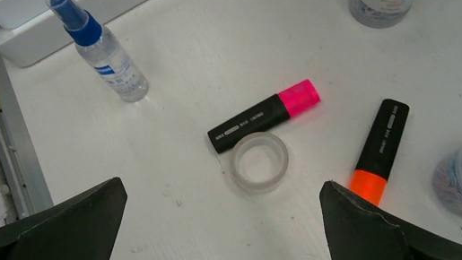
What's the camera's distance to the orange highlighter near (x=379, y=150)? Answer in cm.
Approx. 29.1 cm.

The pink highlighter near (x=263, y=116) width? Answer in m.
Approx. 0.025 m.

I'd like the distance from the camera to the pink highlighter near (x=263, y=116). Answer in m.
Approx. 0.314 m.

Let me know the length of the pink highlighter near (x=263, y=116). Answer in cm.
Approx. 10.5 cm.

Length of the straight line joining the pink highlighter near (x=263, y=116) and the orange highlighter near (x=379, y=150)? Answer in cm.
Approx. 10.3 cm.

